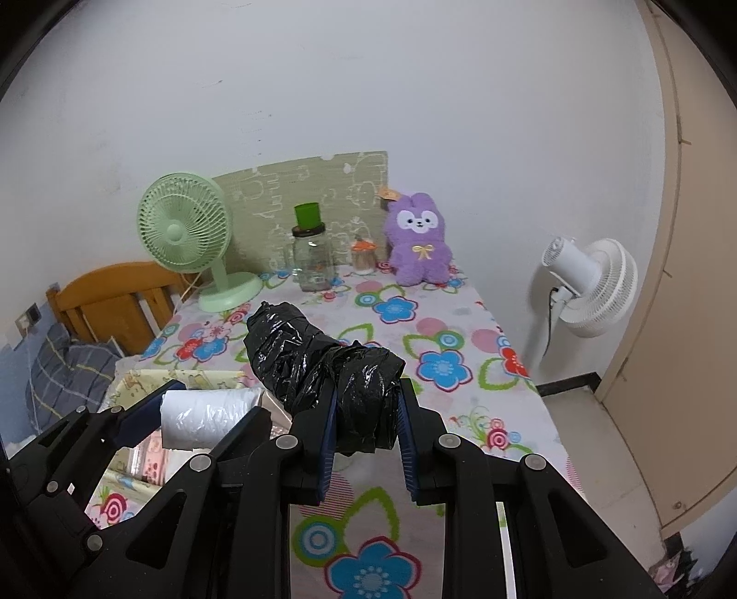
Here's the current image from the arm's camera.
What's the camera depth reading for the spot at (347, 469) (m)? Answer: 0.276 m
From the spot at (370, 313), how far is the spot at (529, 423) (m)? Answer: 0.336 m
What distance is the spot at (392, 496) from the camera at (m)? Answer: 0.245 m
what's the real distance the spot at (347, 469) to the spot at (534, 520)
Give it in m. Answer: 0.266 m
